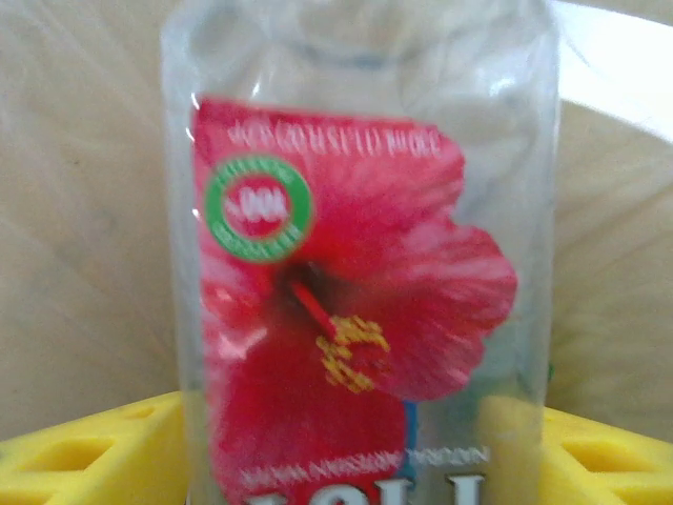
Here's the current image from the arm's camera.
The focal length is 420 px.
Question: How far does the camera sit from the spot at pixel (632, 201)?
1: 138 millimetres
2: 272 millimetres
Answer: 1

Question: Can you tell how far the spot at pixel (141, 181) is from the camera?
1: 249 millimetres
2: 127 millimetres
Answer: 2

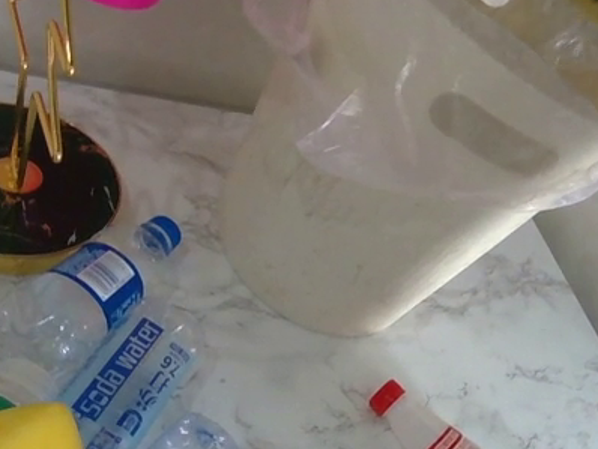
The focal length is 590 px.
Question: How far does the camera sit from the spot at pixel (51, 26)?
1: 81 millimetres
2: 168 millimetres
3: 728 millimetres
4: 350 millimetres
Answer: 4

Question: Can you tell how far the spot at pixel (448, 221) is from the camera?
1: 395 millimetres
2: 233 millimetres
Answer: 1

